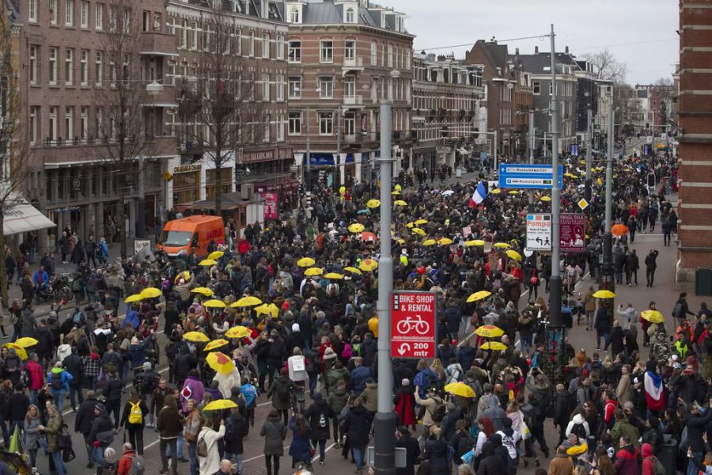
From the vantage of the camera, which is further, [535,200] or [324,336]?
[535,200]

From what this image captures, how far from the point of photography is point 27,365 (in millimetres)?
23688

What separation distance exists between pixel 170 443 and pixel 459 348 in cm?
784

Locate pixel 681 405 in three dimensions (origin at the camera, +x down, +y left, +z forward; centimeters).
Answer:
(275, -532, 2156)

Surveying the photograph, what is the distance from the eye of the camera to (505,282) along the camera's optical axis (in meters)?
35.1

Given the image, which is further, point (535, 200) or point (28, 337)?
point (535, 200)

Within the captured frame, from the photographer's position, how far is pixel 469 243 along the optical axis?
43.7 m

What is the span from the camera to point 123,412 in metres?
21.3

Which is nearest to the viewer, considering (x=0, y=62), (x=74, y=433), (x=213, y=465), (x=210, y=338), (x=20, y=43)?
(x=213, y=465)

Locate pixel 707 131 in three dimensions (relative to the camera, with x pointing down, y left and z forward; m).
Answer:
(-3.34, -11.12, 41.75)

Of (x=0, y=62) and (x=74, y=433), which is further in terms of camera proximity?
(x=0, y=62)

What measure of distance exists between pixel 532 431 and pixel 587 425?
4.59 ft

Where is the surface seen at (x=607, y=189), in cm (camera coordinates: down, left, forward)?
(-140, -739, 3872)

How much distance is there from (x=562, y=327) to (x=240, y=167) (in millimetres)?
51351

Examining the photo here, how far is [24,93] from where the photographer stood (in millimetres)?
51156

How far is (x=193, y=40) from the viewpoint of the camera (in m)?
70.8

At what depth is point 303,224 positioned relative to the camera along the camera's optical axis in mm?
55031

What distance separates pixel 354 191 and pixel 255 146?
271 inches

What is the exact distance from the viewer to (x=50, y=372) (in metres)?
26.3

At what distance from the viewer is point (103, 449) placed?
2042 centimetres

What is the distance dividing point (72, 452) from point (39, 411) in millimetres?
1378

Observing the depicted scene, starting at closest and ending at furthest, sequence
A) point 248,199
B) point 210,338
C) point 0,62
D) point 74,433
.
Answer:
point 74,433 < point 210,338 < point 0,62 < point 248,199

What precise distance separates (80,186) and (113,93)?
4200 millimetres
